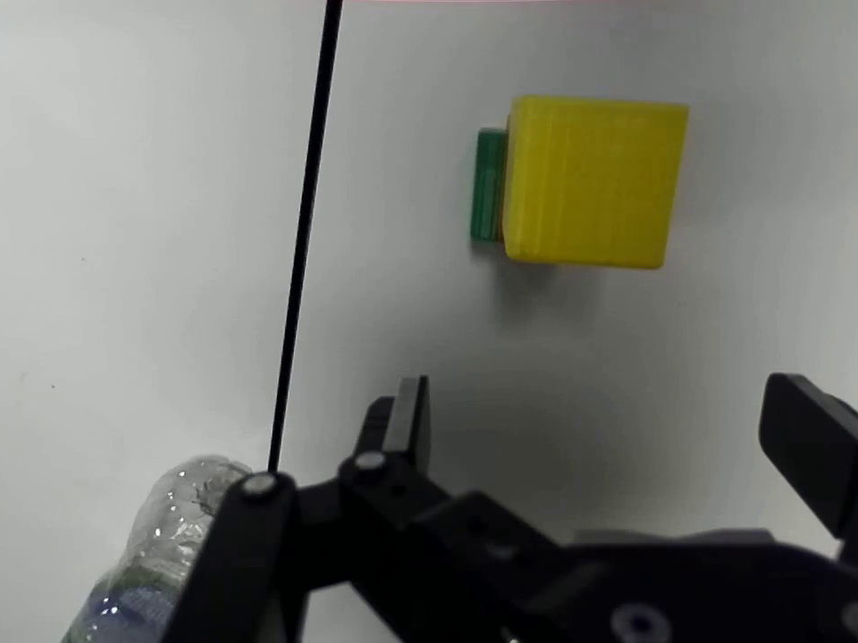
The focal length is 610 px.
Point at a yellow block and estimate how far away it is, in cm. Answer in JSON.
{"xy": [594, 182], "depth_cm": 18.1}
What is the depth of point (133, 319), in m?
0.37
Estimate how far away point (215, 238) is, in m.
0.35
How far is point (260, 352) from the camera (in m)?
0.37
